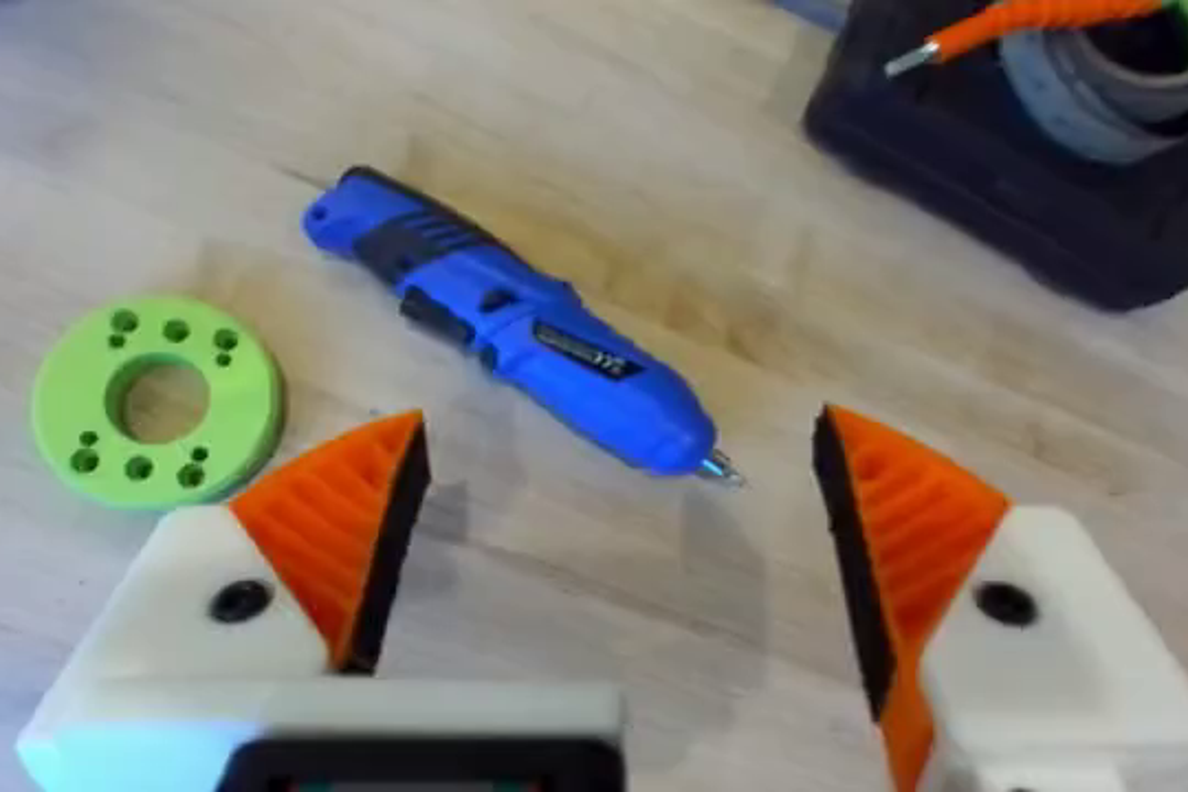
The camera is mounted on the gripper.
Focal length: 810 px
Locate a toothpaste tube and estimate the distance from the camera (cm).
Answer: No toothpaste tube in view
